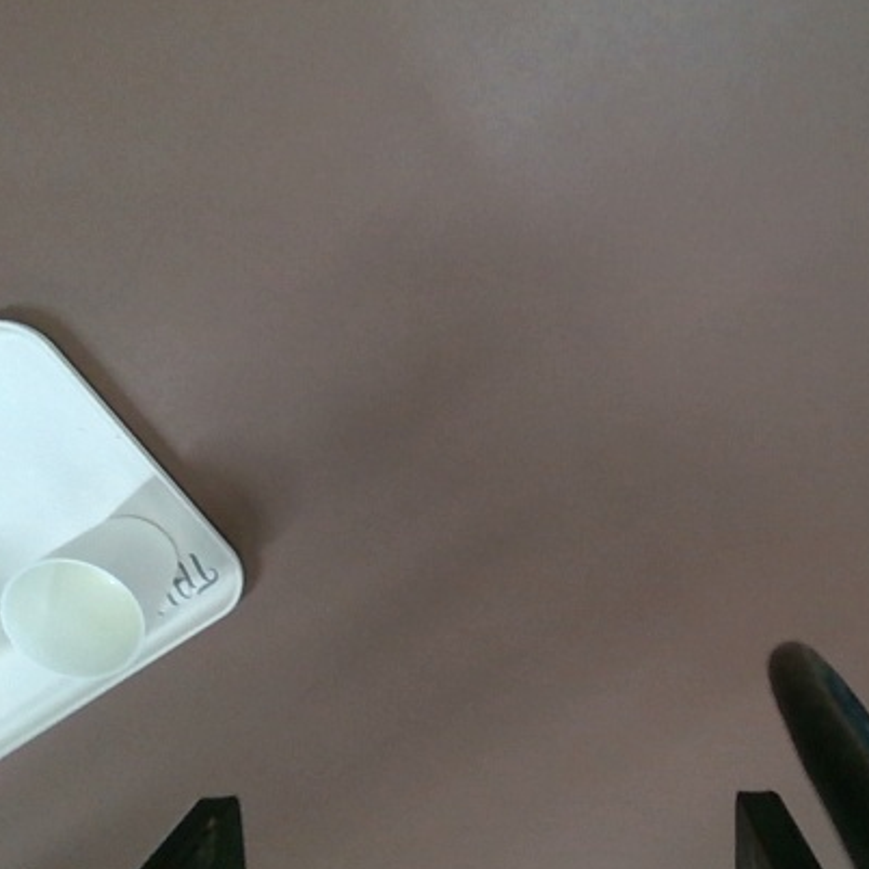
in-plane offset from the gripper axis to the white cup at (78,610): left: 24.8 cm / down: 3.7 cm
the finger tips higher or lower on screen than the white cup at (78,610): lower
